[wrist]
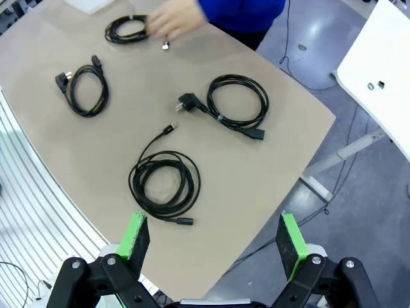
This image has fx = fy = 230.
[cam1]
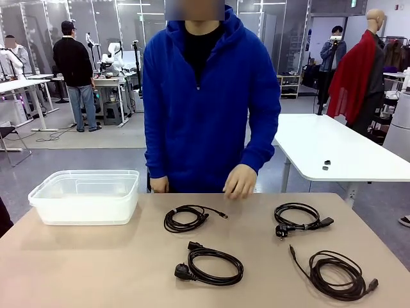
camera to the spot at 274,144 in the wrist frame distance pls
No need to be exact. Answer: 0.51 metres
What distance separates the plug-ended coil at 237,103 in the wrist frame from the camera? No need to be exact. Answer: 0.54 metres
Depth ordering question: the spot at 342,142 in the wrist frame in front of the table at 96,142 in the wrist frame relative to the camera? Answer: no
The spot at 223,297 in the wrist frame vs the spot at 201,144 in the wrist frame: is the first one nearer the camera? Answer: no
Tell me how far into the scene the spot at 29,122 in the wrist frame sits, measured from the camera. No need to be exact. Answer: 0.49 metres
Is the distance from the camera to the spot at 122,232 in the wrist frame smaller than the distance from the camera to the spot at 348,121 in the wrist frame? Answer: yes
